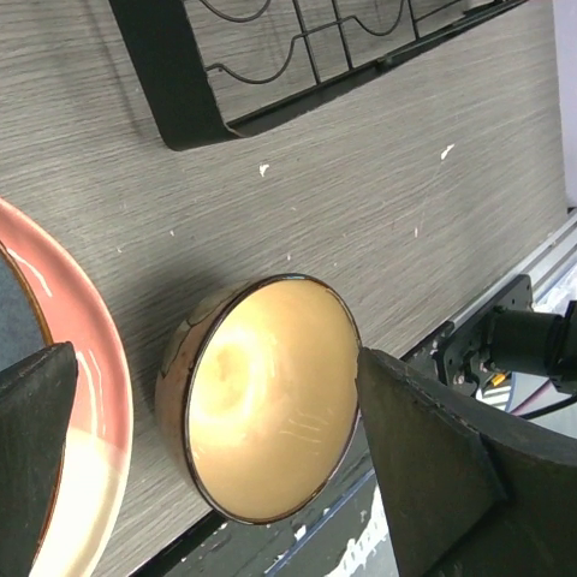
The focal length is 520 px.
Which way should the pink plate at [97, 451] slide to get farther from the centre of the photo, right or left?
A. left B. right
A.
For someone being photographed and looking back at this camera, is the pink plate at [97, 451] on their left or right?
A. right B. left
A.
